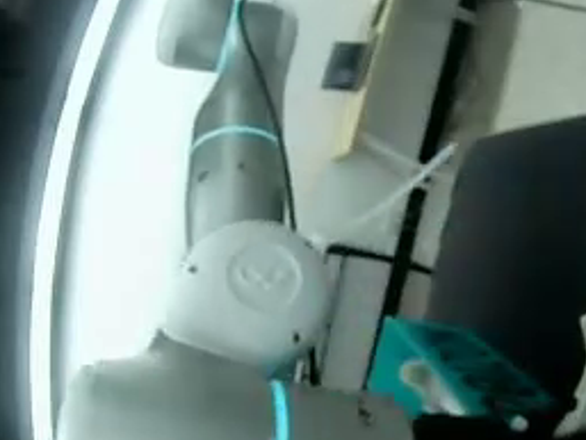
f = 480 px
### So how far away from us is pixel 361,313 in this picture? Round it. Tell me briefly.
The distance from the camera to pixel 361,313 is 11 feet.

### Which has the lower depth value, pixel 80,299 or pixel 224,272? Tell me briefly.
Looking at pixel 80,299 and pixel 224,272, the camera sits closer to pixel 224,272.

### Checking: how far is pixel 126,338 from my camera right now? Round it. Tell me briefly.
The depth of pixel 126,338 is 11 feet.

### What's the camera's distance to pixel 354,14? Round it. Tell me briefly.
In this image, the depth of pixel 354,14 is roughly 10 feet.

